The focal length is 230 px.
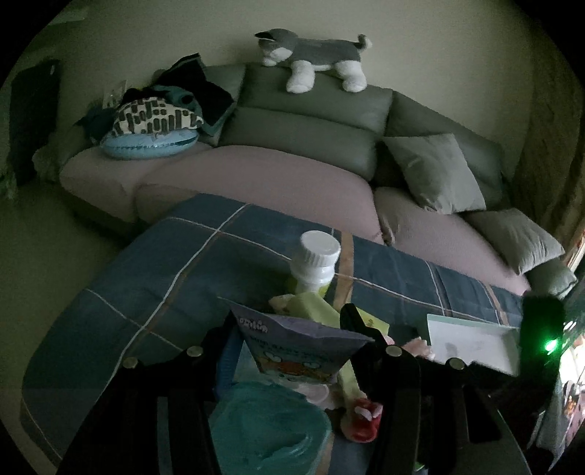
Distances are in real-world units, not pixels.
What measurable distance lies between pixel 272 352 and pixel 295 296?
0.154 meters

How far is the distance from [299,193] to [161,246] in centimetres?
39.4

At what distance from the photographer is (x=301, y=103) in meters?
0.883

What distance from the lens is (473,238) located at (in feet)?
2.019

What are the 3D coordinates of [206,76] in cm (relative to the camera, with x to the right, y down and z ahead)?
(-46.8, -96.0, 88.6)

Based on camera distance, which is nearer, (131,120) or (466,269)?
(466,269)

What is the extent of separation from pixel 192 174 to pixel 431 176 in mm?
838

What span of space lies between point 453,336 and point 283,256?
32.4 cm

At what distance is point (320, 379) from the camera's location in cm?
10.7

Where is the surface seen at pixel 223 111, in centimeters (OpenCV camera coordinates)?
(-32.3, -66.9, 89.1)

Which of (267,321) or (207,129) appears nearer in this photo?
(267,321)

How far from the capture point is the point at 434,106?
86.4 centimetres

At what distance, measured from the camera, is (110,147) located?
0.564 meters

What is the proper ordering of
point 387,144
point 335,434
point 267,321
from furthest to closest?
point 387,144 → point 335,434 → point 267,321

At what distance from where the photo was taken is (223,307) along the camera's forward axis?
0.874 feet

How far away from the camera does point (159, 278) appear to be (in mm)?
271

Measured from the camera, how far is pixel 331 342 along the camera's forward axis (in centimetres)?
8.3
